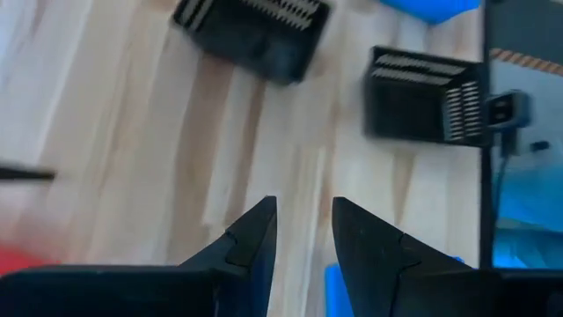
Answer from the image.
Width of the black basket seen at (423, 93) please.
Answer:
0.152 m
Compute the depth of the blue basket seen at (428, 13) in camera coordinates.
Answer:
0.412 m
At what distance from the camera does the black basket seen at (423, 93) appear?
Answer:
0.406 m
